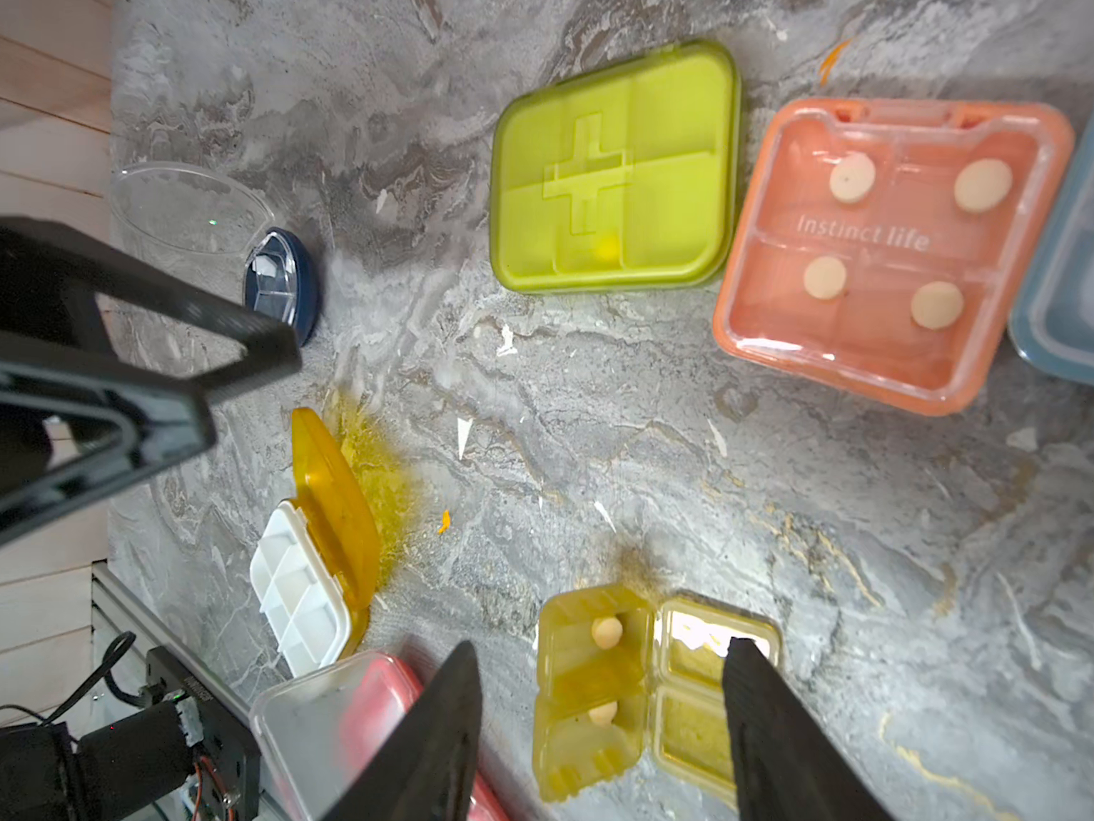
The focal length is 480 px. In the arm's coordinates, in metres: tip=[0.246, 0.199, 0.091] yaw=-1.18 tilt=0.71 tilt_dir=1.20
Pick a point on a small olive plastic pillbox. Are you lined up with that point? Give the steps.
Small olive plastic pillbox: pixel (654, 694)
Spot straight below the gripper: (737, 557)
Offset right in the image ≈ -0.028 m
Offset up in the image ≈ -0.050 m
Image right, in the arm's axes = (cos(yaw), sin(yaw)) = (cos(-1.18), sin(-1.18)) = (0.381, -0.925)
Image up, in the arm's axes = (-sin(yaw), cos(yaw)) = (0.925, 0.381)
Move = offset right × image right + offset up × image up = -0.028 × (0.381, -0.925) + (-0.050) × (0.925, 0.381) = (-0.057, 0.007) m
Target = tip + move = (0.246, 0.199) + (-0.057, 0.007) = (0.189, 0.206) m
Length of the move = √((-0.057)² + 0.007²) = 0.057 m
Lined up (within 0.02 m)? 0.057 ≥ 0.02, so no
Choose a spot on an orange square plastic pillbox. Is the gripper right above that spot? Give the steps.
Orange square plastic pillbox: pixel (892, 257)
Spot straight below the gripper: (737, 557)
Offset right in the image ≈ 0.046 m
Offset up in the image ≈ 0.085 m
Image right, in the arm's axes = (cos(yaw), sin(yaw)) = (cos(-1.18), sin(-1.18)) = (0.381, -0.925)
Image up, in the arm's axes = (-sin(yaw), cos(yaw)) = (0.925, 0.381)
Move = offset right × image right + offset up × image up = 0.046 × (0.381, -0.925) + 0.085 × (0.925, 0.381) = (0.096, -0.010) m
Target = tip + move = (0.246, 0.199) + (0.096, -0.010) = (0.342, 0.189) m
Length of the move = √(0.096² + (-0.010)²) = 0.097 m
Lined up (within 0.02 m)? 0.097 ≥ 0.02, so no
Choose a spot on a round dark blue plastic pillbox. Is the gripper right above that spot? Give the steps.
Round dark blue plastic pillbox: pixel (281, 285)
Spot straight below the gripper: (737, 557)
Offset right in the image ≈ -0.267 m
Offset up in the image ≈ 0.111 m
Image right, in the arm's axes = (cos(yaw), sin(yaw)) = (cos(-1.18), sin(-1.18)) = (0.381, -0.925)
Image up, in the arm's axes = (-sin(yaw), cos(yaw)) = (0.925, 0.381)
Move = offset right × image right + offset up × image up = -0.267 × (0.381, -0.925) + 0.111 × (0.925, 0.381) = (0.001, 0.289) m
Target = tip + move = (0.246, 0.199) + (0.001, 0.289) = (0.247, 0.488) m
Length of the move = √(0.001² + 0.289²) = 0.289 m
Lined up (within 0.02 m)? 0.289 ≥ 0.02, so no
